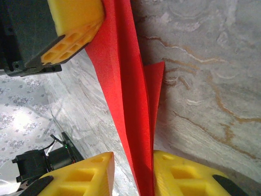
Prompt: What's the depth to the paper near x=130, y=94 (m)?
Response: 0.09 meters

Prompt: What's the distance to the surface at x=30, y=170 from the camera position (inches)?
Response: 15 inches

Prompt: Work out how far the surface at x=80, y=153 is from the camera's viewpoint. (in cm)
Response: 40 centimeters

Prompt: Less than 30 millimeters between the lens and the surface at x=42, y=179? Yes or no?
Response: no

